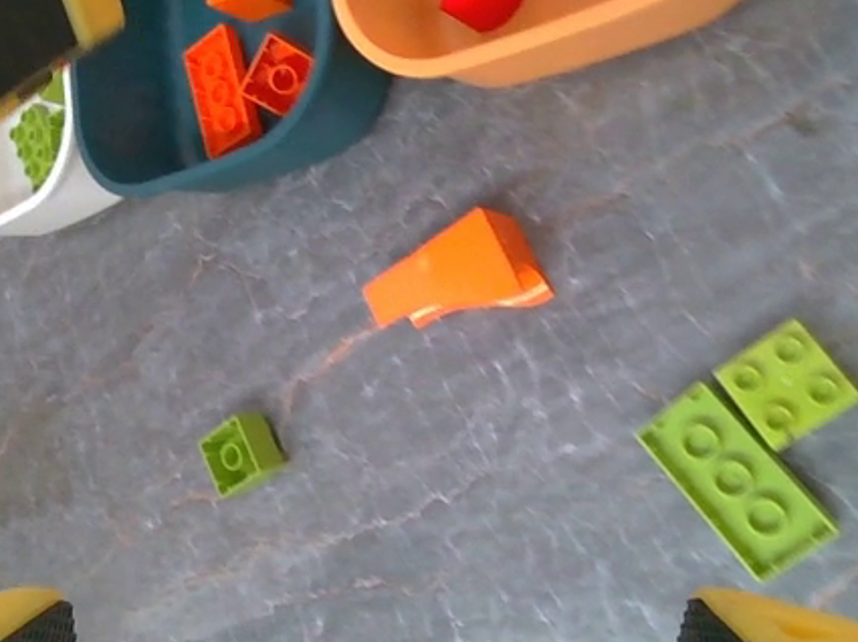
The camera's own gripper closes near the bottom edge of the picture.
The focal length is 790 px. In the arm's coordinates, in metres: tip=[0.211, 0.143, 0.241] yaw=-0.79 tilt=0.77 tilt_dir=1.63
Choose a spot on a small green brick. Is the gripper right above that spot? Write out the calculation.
Small green brick: pixel (737, 485)
Where the gripper would land: (749, 442)
Error right in the image ≈ -0.004 m
Error up in the image ≈ -0.016 m
Image right, in the arm's axes = (cos(yaw), sin(yaw)) = (cos(-0.79), sin(-0.79)) = (0.704, -0.710)
Image up, in the arm's axes = (-sin(yaw), cos(yaw)) = (0.710, 0.704)
Move = error right × image right + error up × image up = -0.004 × (0.704, -0.710) + (-0.016) × (0.710, 0.704) = (-0.014, -0.008) m
New position = tip + move = (0.211, 0.143) + (-0.014, -0.008) = (0.197, 0.135) m
Distance to move = √((-0.014)² + (-0.008)²) = 0.016 m
Lined up (within 0.02 m)? 0.016 < 0.02, so yes
